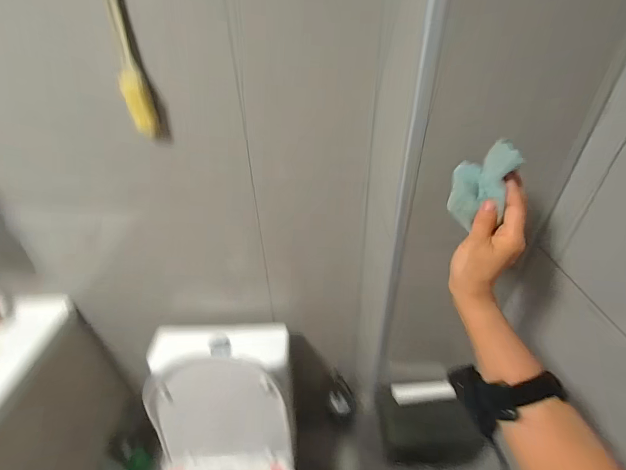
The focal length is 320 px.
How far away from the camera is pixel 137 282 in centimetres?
103.6

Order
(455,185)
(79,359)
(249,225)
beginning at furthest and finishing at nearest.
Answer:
(79,359) > (249,225) > (455,185)

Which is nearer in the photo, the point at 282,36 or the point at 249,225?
the point at 282,36

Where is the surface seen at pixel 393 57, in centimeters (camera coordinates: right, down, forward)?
(14.0, -30.9, 55.2)

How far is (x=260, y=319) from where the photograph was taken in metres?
1.00

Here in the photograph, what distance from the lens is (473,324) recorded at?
34.2cm

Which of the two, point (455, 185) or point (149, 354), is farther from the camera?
point (149, 354)

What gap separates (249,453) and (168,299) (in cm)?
54.3

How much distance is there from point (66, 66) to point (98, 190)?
1.010ft

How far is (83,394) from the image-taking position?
40.34 inches

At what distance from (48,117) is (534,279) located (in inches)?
41.58

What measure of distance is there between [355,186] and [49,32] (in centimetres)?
74.4

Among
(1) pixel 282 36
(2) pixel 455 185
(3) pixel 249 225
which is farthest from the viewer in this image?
(3) pixel 249 225

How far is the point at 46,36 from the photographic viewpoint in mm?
683

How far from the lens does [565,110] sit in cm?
41.9

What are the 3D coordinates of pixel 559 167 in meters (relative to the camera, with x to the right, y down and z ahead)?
(0.348, -0.095, 0.447)

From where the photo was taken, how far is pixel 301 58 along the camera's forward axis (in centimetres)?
57.4

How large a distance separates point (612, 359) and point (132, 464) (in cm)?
144.5

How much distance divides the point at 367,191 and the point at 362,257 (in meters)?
0.19

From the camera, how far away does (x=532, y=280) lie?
0.52m

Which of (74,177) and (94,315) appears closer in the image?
(74,177)

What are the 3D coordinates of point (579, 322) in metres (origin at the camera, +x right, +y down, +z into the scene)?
(0.366, 0.119, 0.434)

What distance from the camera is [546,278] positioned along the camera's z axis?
0.49m
